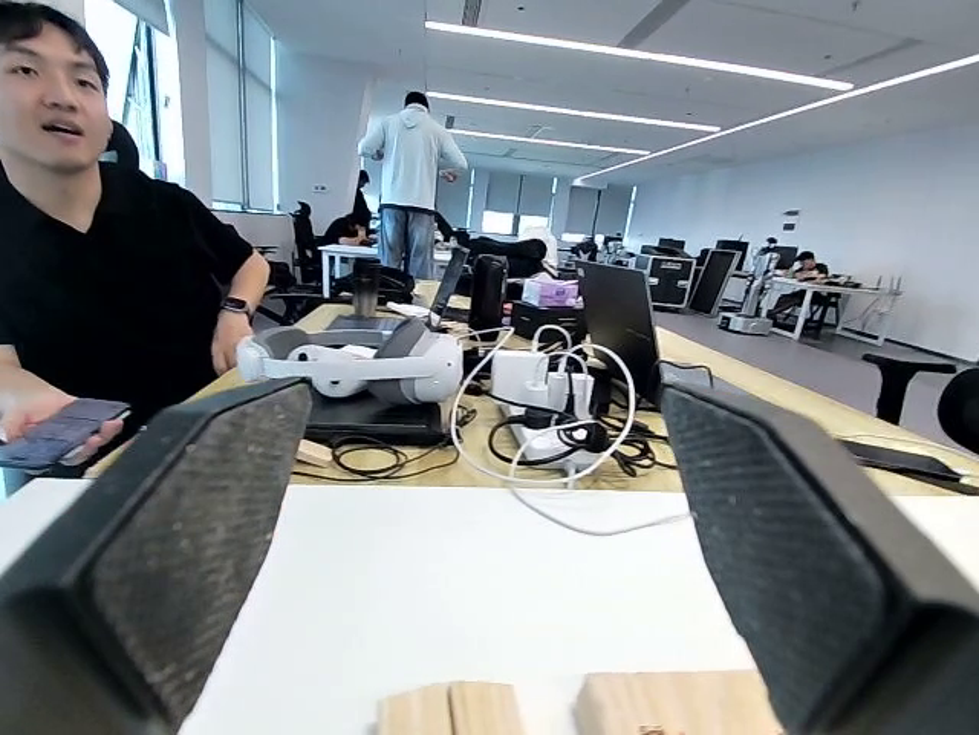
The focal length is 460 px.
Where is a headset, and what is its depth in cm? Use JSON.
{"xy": [413, 366], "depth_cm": 58.0}
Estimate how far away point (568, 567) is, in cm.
38.3
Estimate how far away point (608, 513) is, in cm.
46.6
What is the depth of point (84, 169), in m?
0.723
